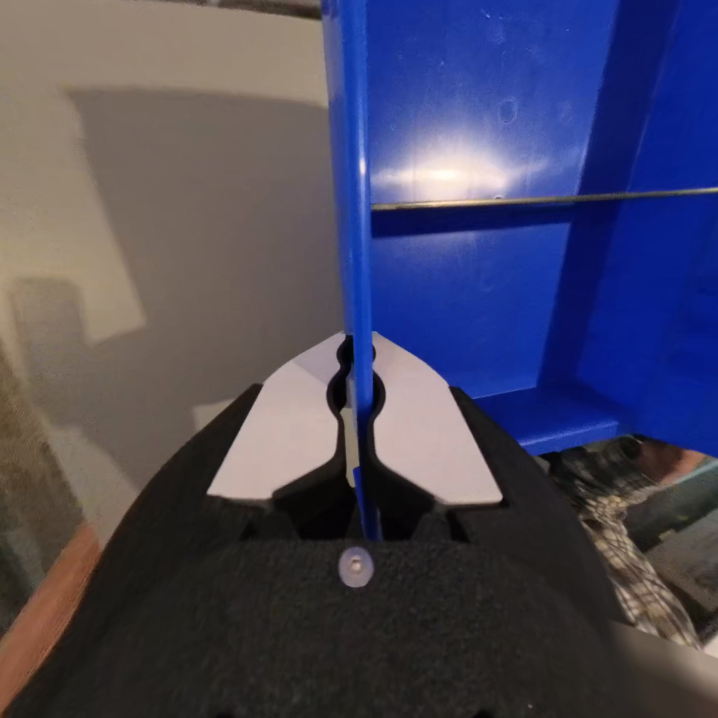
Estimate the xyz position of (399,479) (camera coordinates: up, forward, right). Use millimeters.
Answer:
(-27, 68, 9)

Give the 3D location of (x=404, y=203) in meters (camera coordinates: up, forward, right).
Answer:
(0.078, 0.151, 0.023)

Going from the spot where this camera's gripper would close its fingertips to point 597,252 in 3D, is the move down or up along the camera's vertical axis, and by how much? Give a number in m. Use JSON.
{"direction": "up", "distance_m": 0.060}

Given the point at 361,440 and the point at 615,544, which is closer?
the point at 361,440

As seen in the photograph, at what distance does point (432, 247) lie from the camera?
0.582ft

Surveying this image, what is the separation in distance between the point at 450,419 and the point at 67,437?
436 mm

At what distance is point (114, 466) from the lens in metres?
0.358

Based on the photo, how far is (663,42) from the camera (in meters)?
0.157

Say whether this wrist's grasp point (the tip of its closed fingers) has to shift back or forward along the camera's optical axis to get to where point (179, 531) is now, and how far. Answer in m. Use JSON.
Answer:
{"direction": "back", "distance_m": 0.087}

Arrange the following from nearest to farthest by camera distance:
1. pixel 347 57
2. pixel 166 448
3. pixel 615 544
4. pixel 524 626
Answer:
pixel 524 626, pixel 347 57, pixel 166 448, pixel 615 544

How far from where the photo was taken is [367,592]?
0.047m

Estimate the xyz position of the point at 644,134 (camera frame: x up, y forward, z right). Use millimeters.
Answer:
(129, 172, 163)

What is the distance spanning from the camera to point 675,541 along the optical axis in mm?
2210

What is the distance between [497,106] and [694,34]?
0.101 meters

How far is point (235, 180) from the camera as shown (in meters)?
0.323

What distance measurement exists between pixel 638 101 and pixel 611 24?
0.133ft

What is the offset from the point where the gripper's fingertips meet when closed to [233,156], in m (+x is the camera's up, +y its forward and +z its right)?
(0.203, 0.173, -0.132)

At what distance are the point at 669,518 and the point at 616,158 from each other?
351.3 centimetres

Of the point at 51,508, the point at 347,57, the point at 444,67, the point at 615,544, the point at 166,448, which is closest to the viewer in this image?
the point at 347,57

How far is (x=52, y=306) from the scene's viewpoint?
0.301 meters

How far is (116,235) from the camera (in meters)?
0.303

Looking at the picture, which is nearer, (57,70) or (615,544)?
(57,70)

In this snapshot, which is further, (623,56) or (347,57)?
(623,56)

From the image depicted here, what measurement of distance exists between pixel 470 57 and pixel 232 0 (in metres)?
0.294

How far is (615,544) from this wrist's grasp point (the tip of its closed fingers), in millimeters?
666

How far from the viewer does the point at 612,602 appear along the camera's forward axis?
0.050 meters

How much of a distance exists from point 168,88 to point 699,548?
3.572 meters
